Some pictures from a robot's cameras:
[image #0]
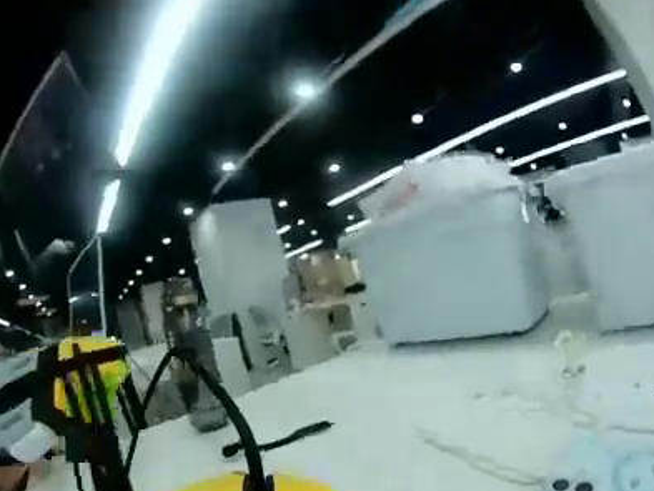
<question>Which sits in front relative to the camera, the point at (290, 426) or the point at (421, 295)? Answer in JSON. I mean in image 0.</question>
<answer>{"result": "point at (290, 426)"}</answer>
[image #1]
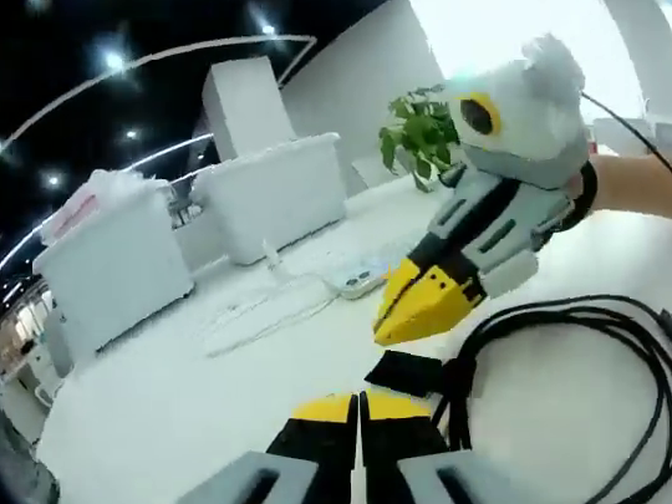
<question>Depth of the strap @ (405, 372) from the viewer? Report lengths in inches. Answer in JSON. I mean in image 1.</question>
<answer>{"result_in": 6.4}</answer>
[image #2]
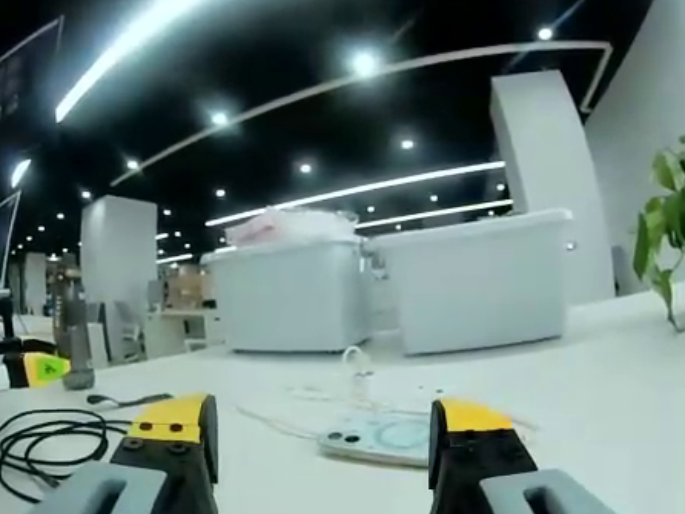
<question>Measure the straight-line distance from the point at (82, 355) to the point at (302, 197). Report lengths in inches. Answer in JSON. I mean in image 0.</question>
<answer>{"result_in": 228.9}</answer>
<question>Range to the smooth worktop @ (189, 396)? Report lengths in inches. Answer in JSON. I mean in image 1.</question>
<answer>{"result_in": 8.1}</answer>
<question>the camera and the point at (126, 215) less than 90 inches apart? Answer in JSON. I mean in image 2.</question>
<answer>{"result": false}</answer>
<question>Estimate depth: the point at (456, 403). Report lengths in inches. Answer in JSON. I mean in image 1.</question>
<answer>{"result_in": 4.7}</answer>
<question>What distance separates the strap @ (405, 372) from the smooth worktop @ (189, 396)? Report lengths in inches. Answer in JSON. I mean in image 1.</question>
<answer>{"result_in": 8.3}</answer>
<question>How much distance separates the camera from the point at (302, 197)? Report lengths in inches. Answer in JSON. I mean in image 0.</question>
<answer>{"result_in": 232.4}</answer>
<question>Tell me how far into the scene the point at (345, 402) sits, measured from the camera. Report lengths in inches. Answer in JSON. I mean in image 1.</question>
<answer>{"result_in": 3.5}</answer>
